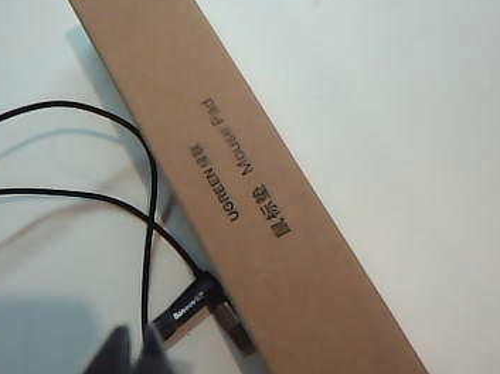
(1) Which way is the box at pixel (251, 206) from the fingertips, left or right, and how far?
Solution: Right: 3.5 cm.
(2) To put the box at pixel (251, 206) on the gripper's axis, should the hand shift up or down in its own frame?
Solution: Down.
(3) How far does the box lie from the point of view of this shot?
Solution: 33.7 cm.
